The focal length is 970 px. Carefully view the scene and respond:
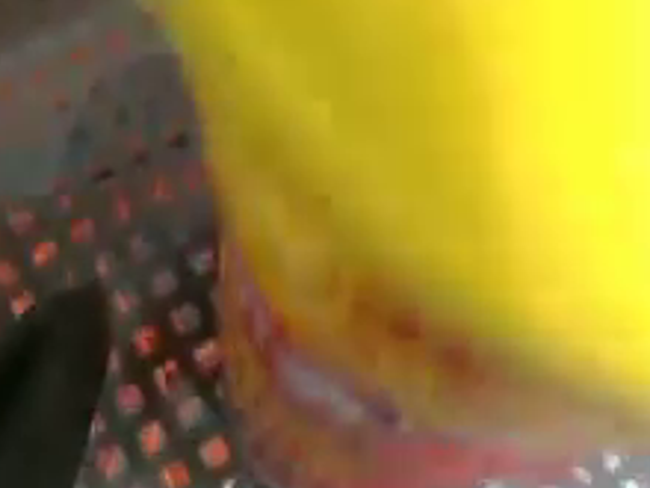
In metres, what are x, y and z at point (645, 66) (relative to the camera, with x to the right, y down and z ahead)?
(0.017, -0.010, 0.052)

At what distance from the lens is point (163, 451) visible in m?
0.245

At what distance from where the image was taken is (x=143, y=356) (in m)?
0.252

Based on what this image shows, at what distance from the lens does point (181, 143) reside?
269 millimetres

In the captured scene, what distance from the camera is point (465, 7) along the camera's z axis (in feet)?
0.172

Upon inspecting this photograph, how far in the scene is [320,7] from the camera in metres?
0.053

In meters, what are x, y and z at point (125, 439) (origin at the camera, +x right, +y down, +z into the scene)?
(-0.050, 0.050, 0.246)

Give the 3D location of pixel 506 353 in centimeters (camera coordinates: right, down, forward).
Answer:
(1.0, 0.6, 5.5)

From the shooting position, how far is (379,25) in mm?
53

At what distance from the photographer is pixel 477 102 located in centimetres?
5.2

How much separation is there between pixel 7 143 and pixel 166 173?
40mm

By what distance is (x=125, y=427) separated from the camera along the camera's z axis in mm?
246

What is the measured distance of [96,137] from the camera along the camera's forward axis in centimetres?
26.7
